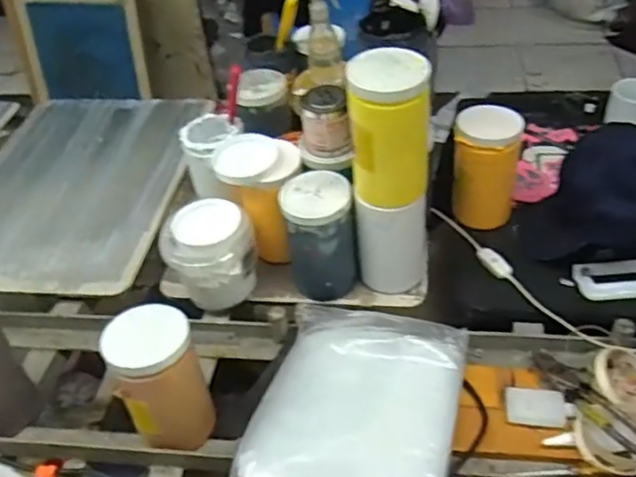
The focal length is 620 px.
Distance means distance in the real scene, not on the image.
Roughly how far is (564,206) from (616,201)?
68mm

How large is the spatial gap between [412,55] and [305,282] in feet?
1.157

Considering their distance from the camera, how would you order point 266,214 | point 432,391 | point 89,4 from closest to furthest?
point 432,391 → point 266,214 → point 89,4

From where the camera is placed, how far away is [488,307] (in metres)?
0.903

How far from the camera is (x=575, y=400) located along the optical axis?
743 millimetres

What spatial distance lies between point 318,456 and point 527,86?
2.257 metres

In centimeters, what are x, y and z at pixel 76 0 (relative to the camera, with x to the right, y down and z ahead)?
(-86.3, -85.3, 227.1)

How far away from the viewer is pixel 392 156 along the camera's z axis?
755 millimetres

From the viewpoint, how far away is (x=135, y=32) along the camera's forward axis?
91.81 inches

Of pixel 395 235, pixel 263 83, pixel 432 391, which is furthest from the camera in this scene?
pixel 263 83

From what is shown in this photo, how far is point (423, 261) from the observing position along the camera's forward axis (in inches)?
35.86

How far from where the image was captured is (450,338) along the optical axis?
806mm

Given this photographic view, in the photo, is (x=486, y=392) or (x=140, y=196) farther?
(x=140, y=196)

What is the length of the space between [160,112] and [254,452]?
82.8 cm

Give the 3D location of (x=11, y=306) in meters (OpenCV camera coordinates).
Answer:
(-0.458, 0.102, 0.950)

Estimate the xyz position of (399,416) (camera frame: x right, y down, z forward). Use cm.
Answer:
(9.4, 20.6, 71.4)

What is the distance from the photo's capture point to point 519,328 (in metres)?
0.871

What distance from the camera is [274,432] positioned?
2.347ft

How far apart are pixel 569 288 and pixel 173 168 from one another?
0.729 meters

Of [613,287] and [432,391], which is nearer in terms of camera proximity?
[432,391]

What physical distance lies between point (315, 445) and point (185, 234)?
34.8cm

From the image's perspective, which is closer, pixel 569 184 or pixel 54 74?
pixel 569 184

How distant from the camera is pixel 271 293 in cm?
93.8
